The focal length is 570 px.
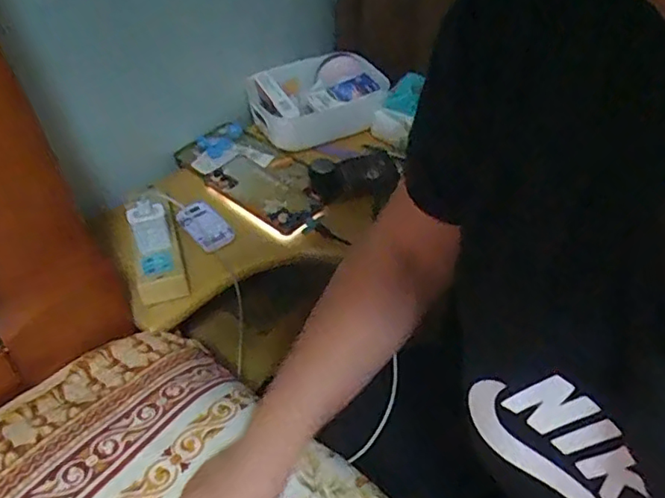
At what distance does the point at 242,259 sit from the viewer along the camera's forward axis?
2.297 feet

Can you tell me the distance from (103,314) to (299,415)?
27.6cm

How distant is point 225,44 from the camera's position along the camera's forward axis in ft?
2.526

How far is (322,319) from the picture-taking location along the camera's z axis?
450 millimetres

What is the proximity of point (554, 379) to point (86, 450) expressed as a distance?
1.289 feet

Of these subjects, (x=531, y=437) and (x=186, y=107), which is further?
(x=186, y=107)

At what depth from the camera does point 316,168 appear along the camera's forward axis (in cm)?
76.7

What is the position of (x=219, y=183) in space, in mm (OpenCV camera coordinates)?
(-156, -92, 785)

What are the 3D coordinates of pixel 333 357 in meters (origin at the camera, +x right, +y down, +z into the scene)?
(0.001, 0.083, 0.435)

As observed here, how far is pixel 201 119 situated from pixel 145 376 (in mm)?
427

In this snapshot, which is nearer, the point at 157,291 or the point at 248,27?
the point at 157,291

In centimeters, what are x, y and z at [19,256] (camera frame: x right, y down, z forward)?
(-28.4, 0.7, 51.2)

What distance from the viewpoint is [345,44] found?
0.975 meters

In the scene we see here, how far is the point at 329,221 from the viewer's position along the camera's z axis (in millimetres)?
760

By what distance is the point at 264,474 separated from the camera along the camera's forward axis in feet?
1.326

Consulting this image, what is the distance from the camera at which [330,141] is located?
0.876 metres

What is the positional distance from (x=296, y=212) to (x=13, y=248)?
13.53 inches

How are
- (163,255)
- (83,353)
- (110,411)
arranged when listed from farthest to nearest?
(163,255), (83,353), (110,411)

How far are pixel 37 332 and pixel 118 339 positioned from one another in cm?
8.8

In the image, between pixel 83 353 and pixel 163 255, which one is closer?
pixel 83 353

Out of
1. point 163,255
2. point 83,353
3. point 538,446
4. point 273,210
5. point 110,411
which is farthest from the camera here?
point 273,210

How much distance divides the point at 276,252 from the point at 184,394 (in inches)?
9.33

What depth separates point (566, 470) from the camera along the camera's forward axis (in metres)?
0.278
